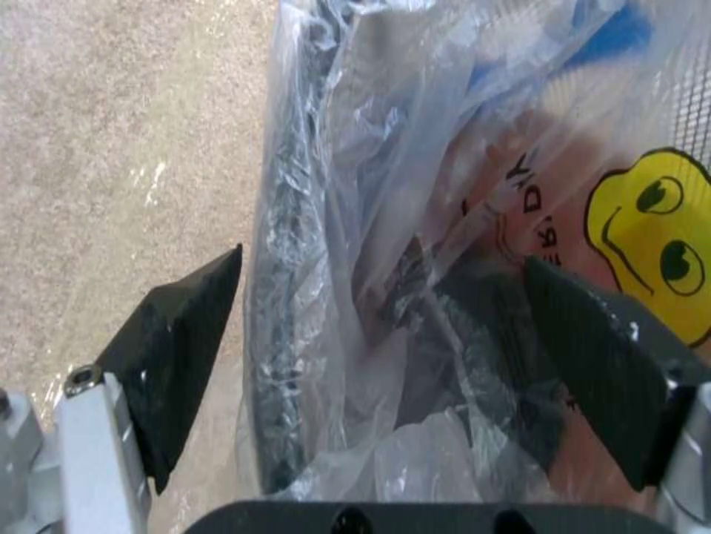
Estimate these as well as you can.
In this image, is the surface at column 54, row 296 over 130mm away from the camera? Answer yes or no.
Answer: yes
I'm wondering how far the surface at column 6, row 231 is from the surface at column 107, row 173. In mm, please.
Answer: 89
Give me the range from the camera to the surface at column 245, row 84. In mm, please.
Answer: 348
Can you tell how far the surface at column 6, row 231 is from the camera in mm?
Answer: 306
Would you say the surface at column 107, row 173 sits under 590mm away from the camera? Answer yes or no.
Answer: yes
How far are the surface at column 245, row 84 and the surface at column 233, row 190 from each other in mm?
Answer: 83
Say whether the surface at column 16, row 374 is located less than 600mm from the camera that shot this. Answer yes or no.
Answer: yes
Estimate the real-world distance between the surface at column 16, row 374 and the surface at column 54, row 296. In mm, please.
Answer: 51
